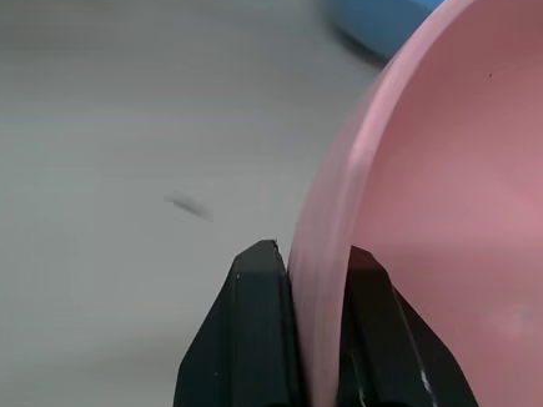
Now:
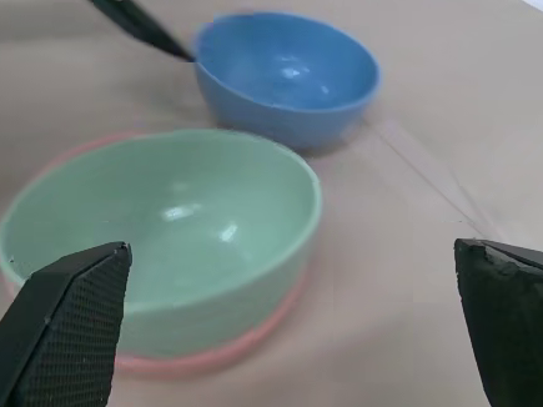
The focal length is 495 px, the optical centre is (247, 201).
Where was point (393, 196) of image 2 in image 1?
hidden
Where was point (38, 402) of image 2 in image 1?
on the gripper
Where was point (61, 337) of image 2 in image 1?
on the gripper
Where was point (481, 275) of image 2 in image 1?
on the gripper
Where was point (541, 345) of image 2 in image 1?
on the gripper
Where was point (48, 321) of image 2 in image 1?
on the gripper
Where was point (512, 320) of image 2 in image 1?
on the gripper
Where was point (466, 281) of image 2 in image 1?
on the gripper
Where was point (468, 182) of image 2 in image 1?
out of view
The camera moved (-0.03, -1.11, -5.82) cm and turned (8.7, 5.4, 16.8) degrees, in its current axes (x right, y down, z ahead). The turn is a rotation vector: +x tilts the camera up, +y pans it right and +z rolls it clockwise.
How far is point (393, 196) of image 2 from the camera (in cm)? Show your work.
Same point in image 1: hidden, so can't triangulate
Depth by eye ≈ 34.0 cm
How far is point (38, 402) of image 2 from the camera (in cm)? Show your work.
Same point in image 1: it moves with the camera, so can't triangulate
Depth by eye ≈ 6.1 cm
